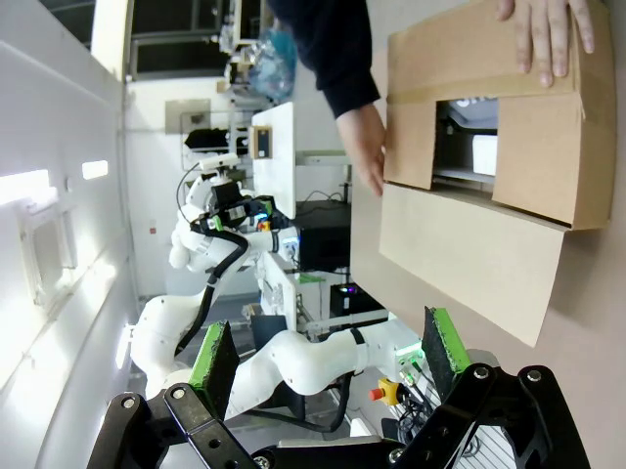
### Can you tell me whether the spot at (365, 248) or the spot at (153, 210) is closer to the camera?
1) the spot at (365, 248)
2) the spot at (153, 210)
1

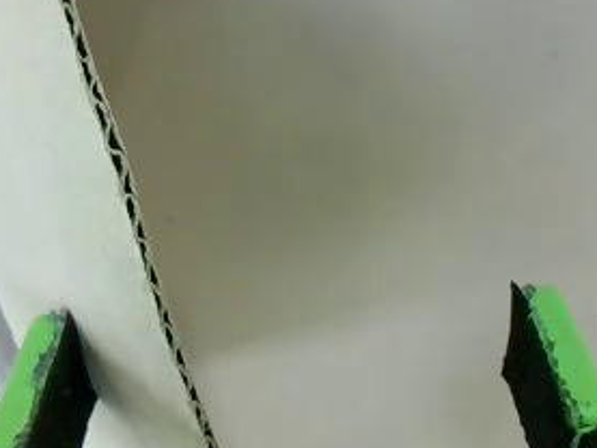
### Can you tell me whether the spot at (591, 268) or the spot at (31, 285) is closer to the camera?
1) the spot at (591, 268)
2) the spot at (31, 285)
2

